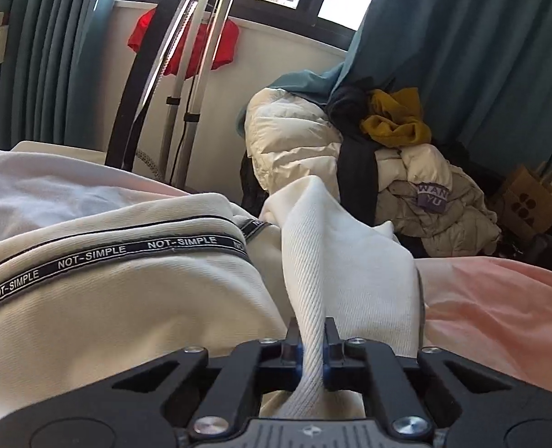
With the surface at 135,265 set to zero depth, the white duvet at 290,136 sits at 72.2 cm.
Seen from the camera, the garment steamer stand at 205,69 lies at a depth of 98.9 cm.
The white duvet at 290,136 and the garment steamer stand at 205,69 sit about 37.8 cm from each other.
